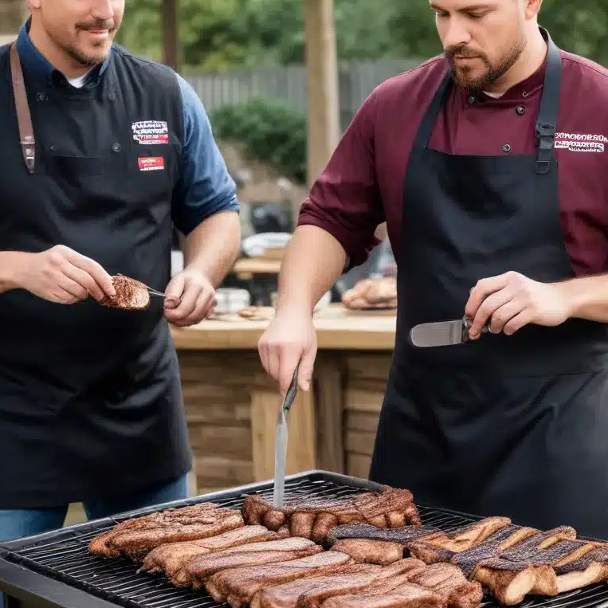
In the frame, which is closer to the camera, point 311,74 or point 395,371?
point 395,371

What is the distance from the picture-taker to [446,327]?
2.67m

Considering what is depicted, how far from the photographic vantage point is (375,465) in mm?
3104

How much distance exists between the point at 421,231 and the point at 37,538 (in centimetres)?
111

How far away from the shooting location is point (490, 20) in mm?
2734

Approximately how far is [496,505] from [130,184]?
1.24 meters

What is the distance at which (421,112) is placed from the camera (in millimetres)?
3030

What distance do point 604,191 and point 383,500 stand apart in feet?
2.82

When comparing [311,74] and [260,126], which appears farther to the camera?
[260,126]

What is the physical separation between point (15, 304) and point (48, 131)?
0.45 m

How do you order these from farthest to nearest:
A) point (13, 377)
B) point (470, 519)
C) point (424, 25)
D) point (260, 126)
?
point (424, 25) → point (260, 126) → point (13, 377) → point (470, 519)

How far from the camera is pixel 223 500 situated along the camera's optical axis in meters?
2.88

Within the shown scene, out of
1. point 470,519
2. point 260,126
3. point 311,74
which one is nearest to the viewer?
point 470,519

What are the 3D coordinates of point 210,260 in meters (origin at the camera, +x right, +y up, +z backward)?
(-0.25, 0.12, -3.40)

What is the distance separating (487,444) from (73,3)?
1478 millimetres

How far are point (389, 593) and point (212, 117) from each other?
19.3m

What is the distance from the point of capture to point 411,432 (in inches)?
117

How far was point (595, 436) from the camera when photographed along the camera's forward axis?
2.86 meters

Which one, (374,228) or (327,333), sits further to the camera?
(327,333)

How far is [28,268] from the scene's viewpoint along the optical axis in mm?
2897

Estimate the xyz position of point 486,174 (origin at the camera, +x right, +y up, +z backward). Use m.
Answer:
(0.42, 0.30, -2.87)

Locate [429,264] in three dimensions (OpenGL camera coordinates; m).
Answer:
(0.29, 0.09, -2.94)

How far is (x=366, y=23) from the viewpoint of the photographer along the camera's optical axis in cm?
2516
